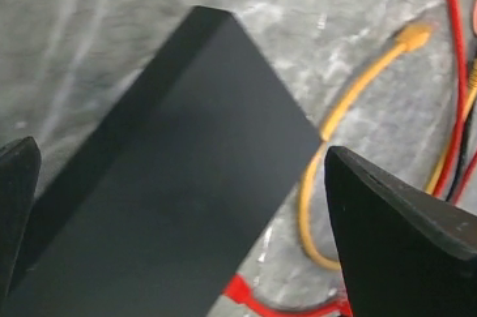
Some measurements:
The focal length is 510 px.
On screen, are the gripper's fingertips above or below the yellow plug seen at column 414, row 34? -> Below.
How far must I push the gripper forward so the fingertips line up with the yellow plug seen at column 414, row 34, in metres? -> 0.152 metres.
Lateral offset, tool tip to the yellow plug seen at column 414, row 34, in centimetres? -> Right 13.9 centimetres.
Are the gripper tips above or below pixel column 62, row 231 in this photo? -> Above.
